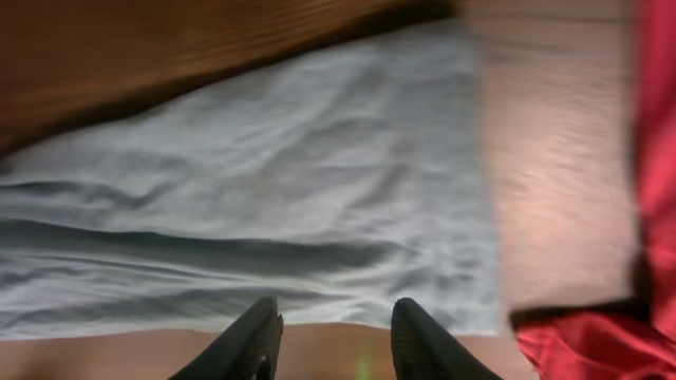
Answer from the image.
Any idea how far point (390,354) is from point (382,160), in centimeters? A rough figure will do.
about 18 centimeters
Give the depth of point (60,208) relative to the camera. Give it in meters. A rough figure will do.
about 0.19 meters
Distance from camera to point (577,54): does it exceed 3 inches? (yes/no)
yes
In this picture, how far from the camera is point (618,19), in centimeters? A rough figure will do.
about 11 centimeters
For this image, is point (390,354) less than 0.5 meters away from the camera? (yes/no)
yes
